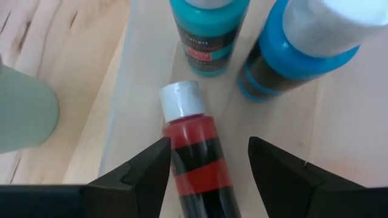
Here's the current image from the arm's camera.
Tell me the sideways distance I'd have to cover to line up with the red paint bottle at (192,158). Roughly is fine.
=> Something like 1 cm left.
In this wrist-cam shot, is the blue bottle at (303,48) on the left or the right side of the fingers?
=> Hmm, right.
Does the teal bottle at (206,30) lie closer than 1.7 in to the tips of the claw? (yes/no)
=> No
